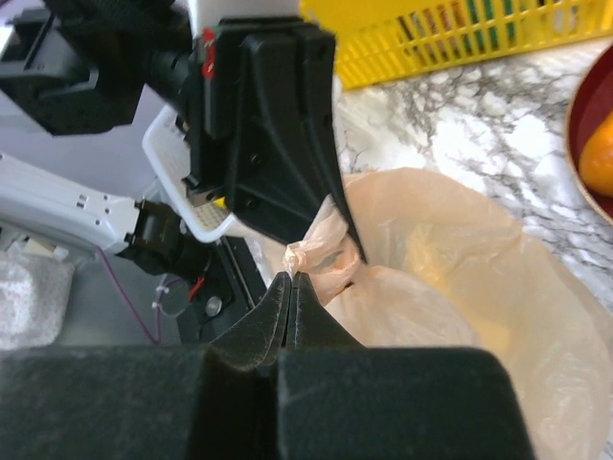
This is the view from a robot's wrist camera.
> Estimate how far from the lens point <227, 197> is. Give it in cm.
21.3 centimetres
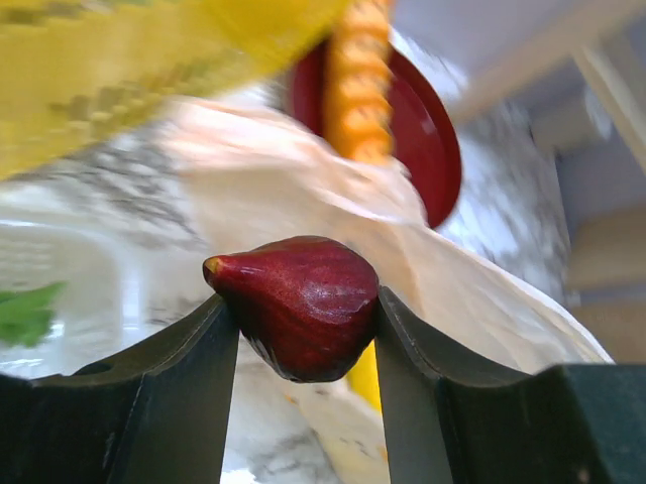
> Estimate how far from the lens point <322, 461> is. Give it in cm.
38.1 centimetres
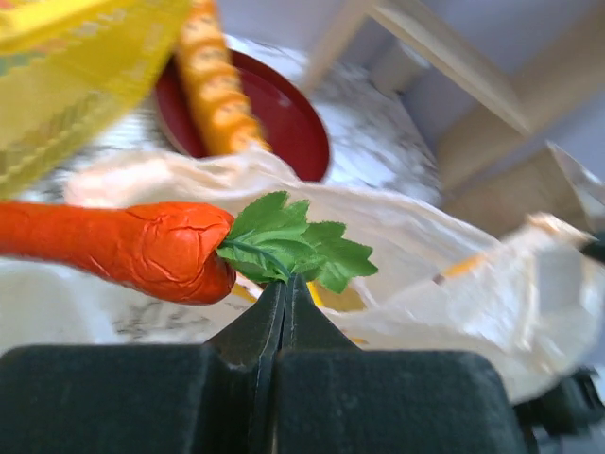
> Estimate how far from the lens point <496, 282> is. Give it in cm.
23.1 centimetres
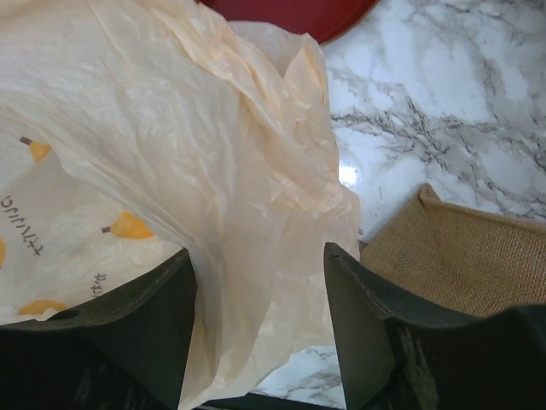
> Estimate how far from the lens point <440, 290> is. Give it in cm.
29.4 centimetres
